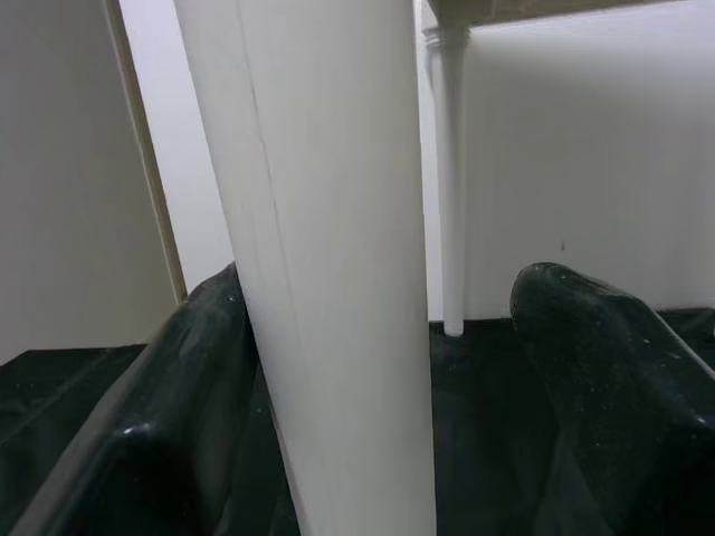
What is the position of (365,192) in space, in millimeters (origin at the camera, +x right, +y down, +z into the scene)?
(1, -11, 70)

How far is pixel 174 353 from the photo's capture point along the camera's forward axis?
63 mm

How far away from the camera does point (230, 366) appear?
7.2 centimetres

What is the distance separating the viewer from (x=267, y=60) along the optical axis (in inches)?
2.49

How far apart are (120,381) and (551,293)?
69 mm

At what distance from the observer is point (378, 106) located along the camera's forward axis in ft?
0.223

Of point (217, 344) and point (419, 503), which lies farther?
point (419, 503)

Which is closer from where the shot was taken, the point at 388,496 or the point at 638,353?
the point at 638,353

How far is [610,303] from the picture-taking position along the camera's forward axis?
0.070 meters

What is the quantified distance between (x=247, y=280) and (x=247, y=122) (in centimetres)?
2.6

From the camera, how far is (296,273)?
0.072m

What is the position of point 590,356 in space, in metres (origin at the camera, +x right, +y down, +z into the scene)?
(0.035, 0.014, 0.069)

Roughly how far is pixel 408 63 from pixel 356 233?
28 millimetres

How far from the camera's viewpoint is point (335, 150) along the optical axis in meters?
0.067

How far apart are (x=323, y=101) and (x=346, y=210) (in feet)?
0.053

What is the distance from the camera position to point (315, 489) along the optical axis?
0.299ft

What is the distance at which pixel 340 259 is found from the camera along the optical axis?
72mm

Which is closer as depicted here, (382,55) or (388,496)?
(382,55)

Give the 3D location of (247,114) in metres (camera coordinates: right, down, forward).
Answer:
(-0.017, -0.022, 0.066)

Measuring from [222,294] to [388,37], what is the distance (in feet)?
0.161

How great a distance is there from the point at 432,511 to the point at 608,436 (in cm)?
4.6
